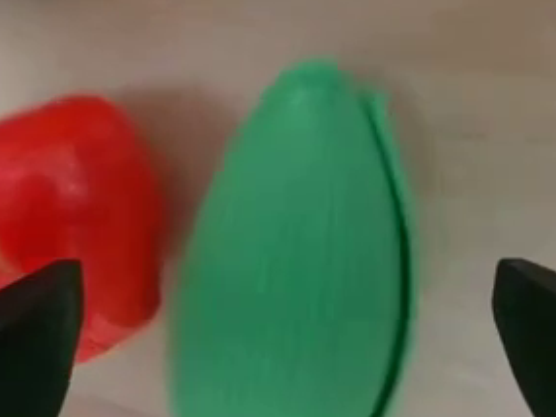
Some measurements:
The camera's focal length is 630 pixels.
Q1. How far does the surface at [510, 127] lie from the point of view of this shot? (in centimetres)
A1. 13.4 cm.

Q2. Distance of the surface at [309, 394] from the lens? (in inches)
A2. Close to 4.6 in.

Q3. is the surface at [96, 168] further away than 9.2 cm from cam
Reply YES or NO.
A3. YES.

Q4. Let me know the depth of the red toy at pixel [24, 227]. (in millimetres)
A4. Roughly 124 mm from the viewpoint.

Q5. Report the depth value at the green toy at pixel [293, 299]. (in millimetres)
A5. Approximately 113 mm.

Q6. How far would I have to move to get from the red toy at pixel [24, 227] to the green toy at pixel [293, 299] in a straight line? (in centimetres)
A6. approx 5.7 cm

